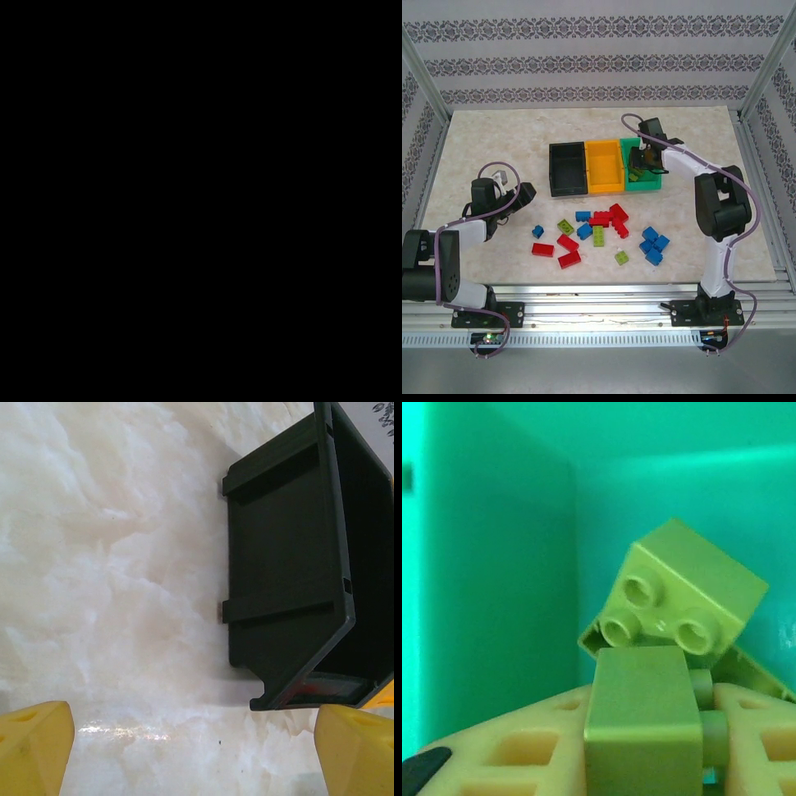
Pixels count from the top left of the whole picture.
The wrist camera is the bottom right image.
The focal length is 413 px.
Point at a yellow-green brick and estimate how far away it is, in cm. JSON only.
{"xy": [641, 727], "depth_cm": 6.6}
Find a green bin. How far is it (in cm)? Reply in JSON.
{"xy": [498, 588], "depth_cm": 10.1}
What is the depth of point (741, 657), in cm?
11.9
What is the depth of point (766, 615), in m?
0.138
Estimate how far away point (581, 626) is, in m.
0.149
